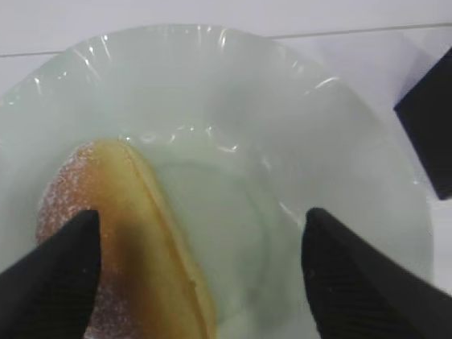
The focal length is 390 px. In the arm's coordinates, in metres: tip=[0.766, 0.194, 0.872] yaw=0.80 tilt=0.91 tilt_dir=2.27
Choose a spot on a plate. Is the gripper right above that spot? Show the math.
Plate: at (355, 162)
Where the gripper would land: (187, 269)
Gap right in the picture ≈ 0.091 m
Gap up in the picture ≈ 0.060 m
Picture right, in the arm's axes = (cos(yaw), sin(yaw)) = (cos(0.80), sin(0.80)) = (0.697, 0.717)
Picture up, in the arm's axes = (-sin(yaw), cos(yaw)) = (-0.717, 0.697)
Move = gap right * picture right + gap up * picture up = 0.091 * (0.697, 0.717) + 0.060 * (-0.717, 0.697) = (0.020, 0.107) m
Goal = tip + move = (0.766, 0.194) + (0.020, 0.107) = (0.786, 0.301) m
Distance to move = sqrt(0.020^2 + 0.107^2) = 0.109 m
Lined up (within 0.02 m)? 0.109 >= 0.02, so no
